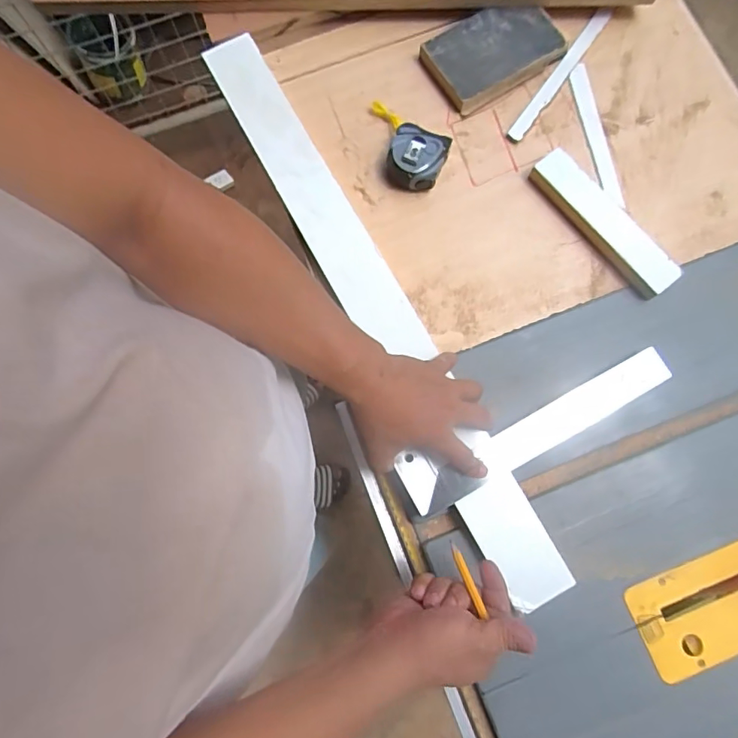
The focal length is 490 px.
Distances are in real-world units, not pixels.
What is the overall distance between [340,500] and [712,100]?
1.094m

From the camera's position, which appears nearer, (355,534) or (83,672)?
(83,672)

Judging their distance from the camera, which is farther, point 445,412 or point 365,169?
point 365,169

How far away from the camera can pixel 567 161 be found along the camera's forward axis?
567 mm

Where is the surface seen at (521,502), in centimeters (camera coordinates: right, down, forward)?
(15.4, 13.4, 49.6)

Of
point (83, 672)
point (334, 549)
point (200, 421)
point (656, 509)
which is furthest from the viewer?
point (334, 549)

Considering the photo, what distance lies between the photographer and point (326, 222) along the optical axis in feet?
1.840

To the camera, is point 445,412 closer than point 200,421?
No

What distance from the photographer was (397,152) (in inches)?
21.72

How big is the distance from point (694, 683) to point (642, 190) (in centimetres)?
52.5

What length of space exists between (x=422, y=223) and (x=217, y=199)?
11.76 inches

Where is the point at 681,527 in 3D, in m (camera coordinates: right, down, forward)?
(0.319, 0.162, 0.503)

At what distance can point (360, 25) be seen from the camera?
62.3 cm

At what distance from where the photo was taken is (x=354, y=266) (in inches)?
21.43

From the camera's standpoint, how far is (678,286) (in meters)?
0.551

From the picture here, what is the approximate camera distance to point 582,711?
18.58 inches

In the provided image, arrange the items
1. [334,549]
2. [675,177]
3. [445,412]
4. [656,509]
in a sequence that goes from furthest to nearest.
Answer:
[334,549]
[675,177]
[656,509]
[445,412]

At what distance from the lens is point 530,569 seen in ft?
1.590

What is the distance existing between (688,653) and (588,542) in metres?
0.137

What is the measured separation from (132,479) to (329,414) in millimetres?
1109

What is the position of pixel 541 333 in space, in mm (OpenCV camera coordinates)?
(192, -40, 547)

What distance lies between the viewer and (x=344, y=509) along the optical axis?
134.5cm

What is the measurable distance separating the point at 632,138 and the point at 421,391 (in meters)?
0.418
